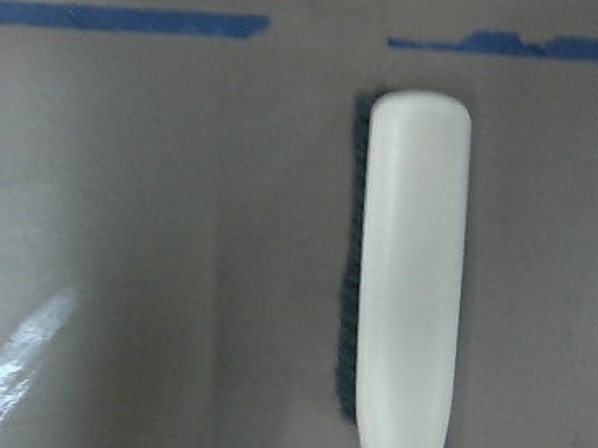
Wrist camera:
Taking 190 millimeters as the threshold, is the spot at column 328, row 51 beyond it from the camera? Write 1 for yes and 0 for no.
1
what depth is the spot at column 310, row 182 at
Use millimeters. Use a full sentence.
The distance between the lens and the spot at column 310, row 182 is 337 millimeters.
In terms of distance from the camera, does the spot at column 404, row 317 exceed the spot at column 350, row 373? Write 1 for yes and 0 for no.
0
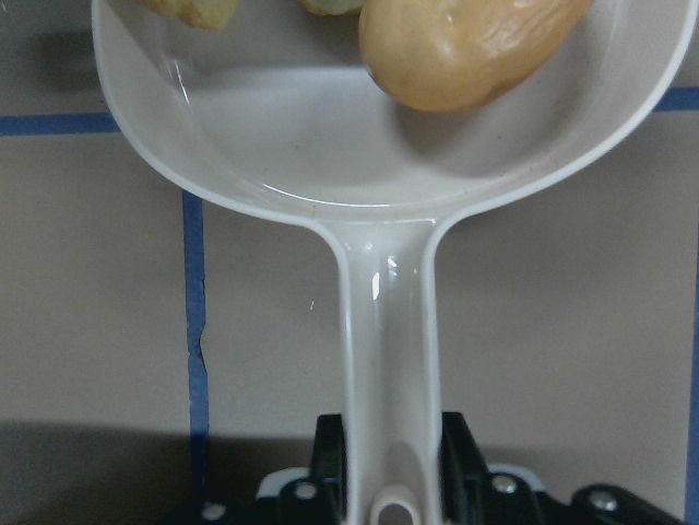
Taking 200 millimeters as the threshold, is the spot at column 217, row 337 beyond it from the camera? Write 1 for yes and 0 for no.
1
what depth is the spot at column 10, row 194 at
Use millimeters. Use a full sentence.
The distance between the lens and the spot at column 10, row 194 is 263 millimeters.
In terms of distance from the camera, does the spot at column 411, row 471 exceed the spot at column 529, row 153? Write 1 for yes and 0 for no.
0
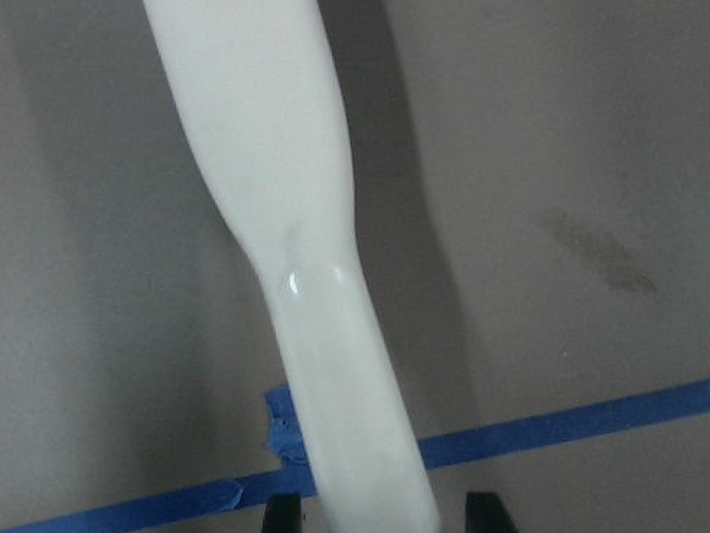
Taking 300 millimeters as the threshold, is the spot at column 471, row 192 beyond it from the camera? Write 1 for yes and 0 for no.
0
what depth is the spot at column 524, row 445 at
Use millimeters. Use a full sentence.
The distance between the lens and the spot at column 524, row 445 is 207 millimeters.
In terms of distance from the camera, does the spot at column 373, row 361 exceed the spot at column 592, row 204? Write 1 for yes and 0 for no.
0
